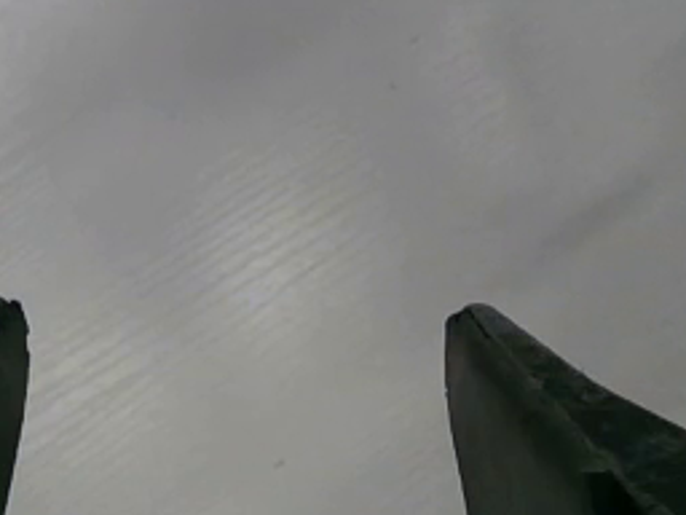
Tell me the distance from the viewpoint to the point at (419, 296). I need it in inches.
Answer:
Estimated at 10.6 in.
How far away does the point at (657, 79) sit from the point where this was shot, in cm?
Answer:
The depth is 26.4 cm.
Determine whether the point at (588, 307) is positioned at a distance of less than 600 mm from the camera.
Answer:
Yes.
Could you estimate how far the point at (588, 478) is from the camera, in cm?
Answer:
It's 8.6 cm away.
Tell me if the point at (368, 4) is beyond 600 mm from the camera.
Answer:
No.
